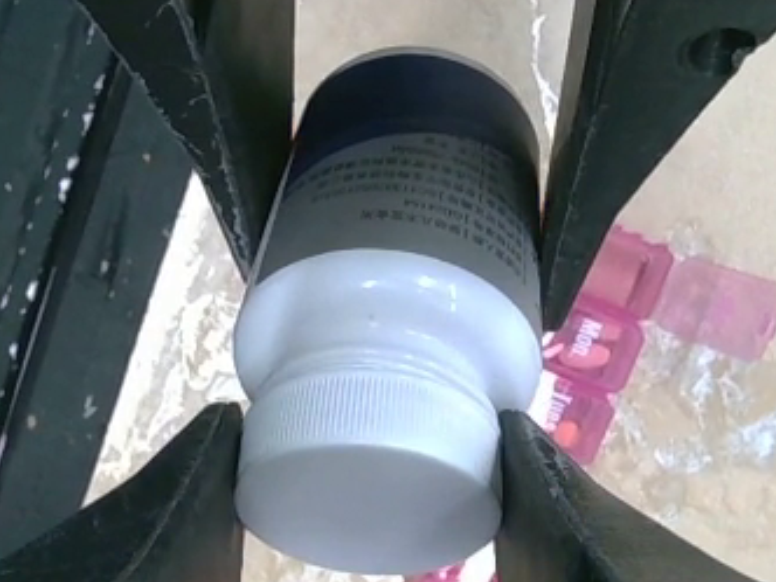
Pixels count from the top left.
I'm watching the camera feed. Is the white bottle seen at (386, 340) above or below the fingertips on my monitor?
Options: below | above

above

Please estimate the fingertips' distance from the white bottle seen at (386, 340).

2.4 centimeters.

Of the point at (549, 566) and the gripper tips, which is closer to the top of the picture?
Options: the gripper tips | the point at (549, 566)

the gripper tips

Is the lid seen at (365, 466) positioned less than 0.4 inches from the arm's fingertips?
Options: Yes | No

No

